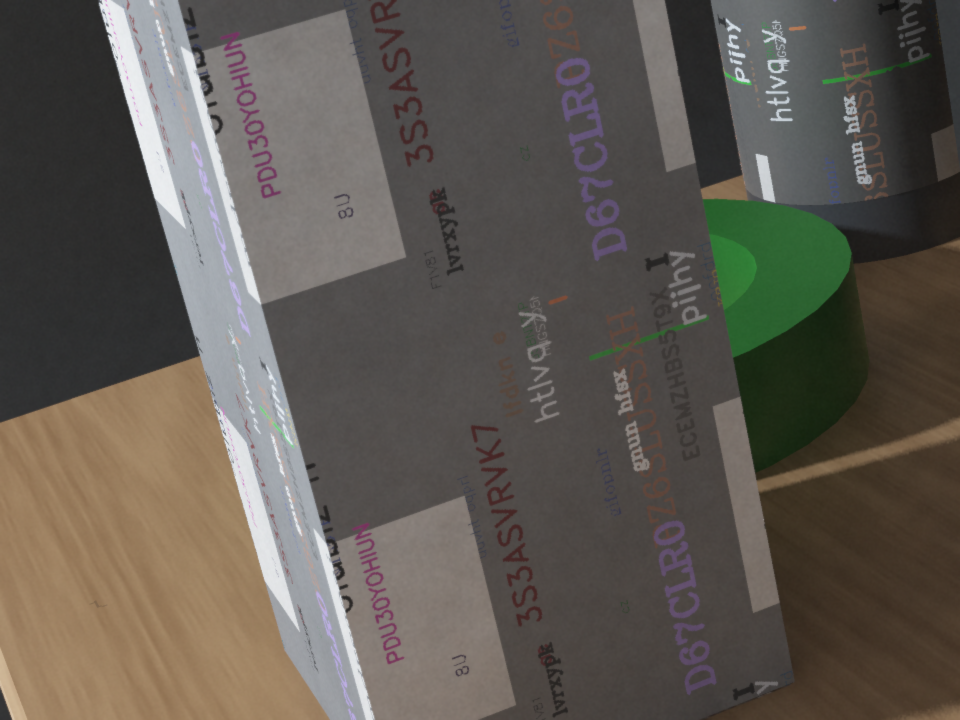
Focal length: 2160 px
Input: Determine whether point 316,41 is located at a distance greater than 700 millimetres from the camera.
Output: No.
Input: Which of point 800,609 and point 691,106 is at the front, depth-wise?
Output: Point 800,609.
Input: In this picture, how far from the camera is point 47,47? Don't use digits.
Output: Five hundred sixty-one millimetres.
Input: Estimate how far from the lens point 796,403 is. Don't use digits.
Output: Four hundred ten millimetres.
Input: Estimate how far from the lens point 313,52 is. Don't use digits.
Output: Two hundred eighty-one millimetres.
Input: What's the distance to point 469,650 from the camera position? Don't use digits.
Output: Three hundred thirteen millimetres.
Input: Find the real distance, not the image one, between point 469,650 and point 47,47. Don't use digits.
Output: Two hundred ninety-eight millimetres.
